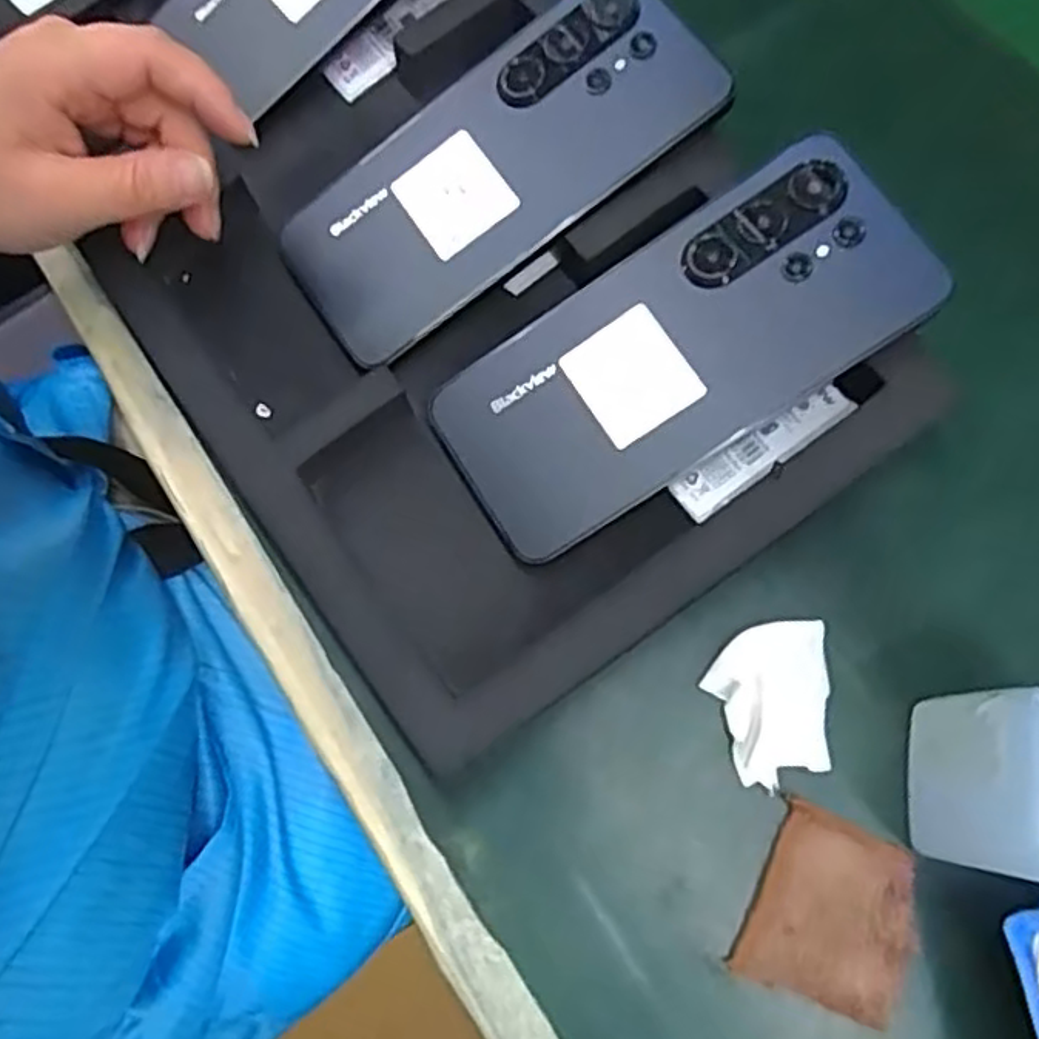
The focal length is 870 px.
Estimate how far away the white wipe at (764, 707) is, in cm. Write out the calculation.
Edge pixels: (773, 621), (773, 796)
Actual span across the line of sight ~ 6.0 cm
Span in the image = 796 - 621 = 175 px
Depth = focal length * actual span / span in the image = 870 * 6.0 / 175 = 29.8 cm
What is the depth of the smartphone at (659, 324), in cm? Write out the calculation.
Edge pixels: (472, 493), (898, 209)
Actual span across the line of sight ~ 17.9 cm
Span in the image = sqrt((898 - 472)**2 + (493 - 209)**2) = 512 px
Depth = focal length * actual span / span in the image = 870 * 17.9 / 512 = 30.4 cm
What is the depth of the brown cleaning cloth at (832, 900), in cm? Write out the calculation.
Edge pixels: (871, 833), (805, 1001)
Actual span across the line of sight ~ 5.9 cm
Span in the image = sqrt((871 - 805)**2 + (1001 - 833)**2) = 180 px
Depth = focal length * actual span / span in the image = 870 * 5.9 / 180 = 28.5 cm
